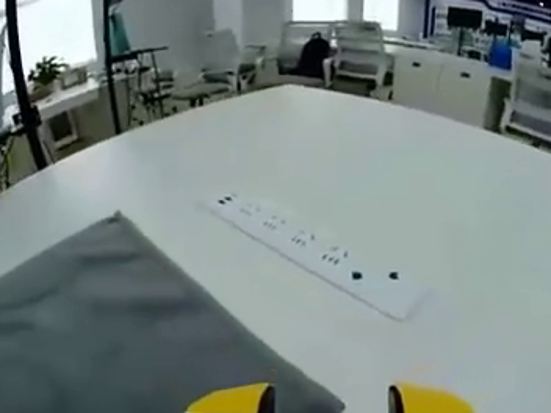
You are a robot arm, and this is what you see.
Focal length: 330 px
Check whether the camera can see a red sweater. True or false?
False
Point to the white power strip.
(312,251)
Figure out whether the spot at (459,360) or the spot at (108,229) is nearer the camera.
The spot at (459,360)
Depth estimate for the tabletop seen at (507,282), please. Give it in centimetres. Roughly is fine. Don't use digits.
Twenty-five centimetres
